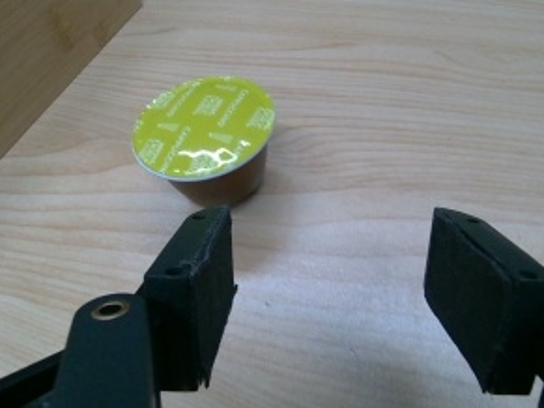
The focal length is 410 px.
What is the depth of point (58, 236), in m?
0.172
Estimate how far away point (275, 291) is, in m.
0.147
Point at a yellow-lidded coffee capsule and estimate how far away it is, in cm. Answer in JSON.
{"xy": [204, 126], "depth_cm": 14.3}
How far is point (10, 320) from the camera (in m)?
0.152
